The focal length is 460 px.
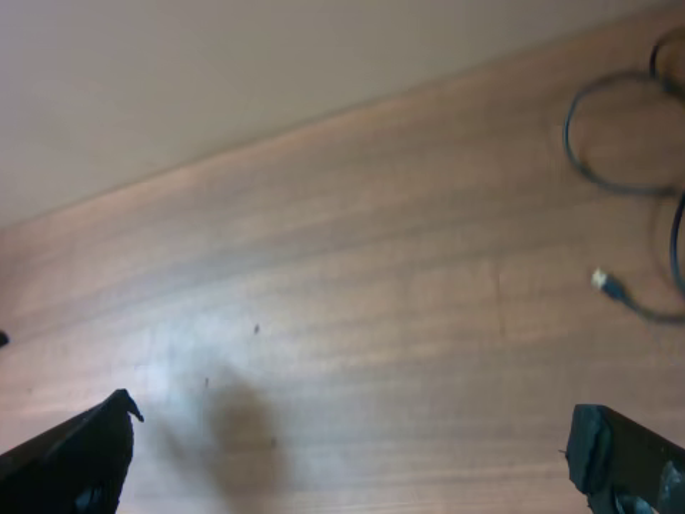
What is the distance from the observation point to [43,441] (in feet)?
0.241

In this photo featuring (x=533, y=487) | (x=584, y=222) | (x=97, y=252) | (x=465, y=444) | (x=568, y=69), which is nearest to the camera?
(x=533, y=487)

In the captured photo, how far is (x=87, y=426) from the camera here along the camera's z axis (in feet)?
0.265

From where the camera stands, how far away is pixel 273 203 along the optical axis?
0.683 metres

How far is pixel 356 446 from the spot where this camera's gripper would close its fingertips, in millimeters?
438

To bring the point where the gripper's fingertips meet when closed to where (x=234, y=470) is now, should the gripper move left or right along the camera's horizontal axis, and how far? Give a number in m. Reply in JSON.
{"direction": "left", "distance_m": 0.128}

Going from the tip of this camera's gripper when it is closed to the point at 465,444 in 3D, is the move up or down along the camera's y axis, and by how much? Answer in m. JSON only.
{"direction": "down", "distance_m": 0.153}

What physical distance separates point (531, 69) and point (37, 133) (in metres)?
0.724

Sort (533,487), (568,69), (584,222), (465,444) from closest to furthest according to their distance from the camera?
1. (533,487)
2. (465,444)
3. (584,222)
4. (568,69)

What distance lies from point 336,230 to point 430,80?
0.260 m

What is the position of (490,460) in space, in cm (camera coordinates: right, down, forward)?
(14.4, 19.7, 44.3)

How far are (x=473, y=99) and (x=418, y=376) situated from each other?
0.377m

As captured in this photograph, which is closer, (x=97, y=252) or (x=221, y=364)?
(x=221, y=364)

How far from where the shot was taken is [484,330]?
494mm

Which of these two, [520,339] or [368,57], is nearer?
[520,339]

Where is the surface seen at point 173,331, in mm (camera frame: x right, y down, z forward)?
(-237, 105, 657)

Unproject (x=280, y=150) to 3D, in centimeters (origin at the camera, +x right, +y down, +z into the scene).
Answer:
(-9.6, -16.5, 72.2)

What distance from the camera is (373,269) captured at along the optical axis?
0.577 meters

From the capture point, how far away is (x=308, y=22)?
22.51 inches

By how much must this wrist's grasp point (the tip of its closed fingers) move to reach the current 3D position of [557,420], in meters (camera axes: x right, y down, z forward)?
(0.203, 0.122, 0.340)

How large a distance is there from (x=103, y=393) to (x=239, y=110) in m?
0.451

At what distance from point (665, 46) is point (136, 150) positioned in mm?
762

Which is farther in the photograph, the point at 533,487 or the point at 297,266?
the point at 297,266

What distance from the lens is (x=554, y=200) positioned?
0.522m

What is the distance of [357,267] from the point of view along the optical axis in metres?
0.586

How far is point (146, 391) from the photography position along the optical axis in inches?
24.97

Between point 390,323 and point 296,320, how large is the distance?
0.125 metres
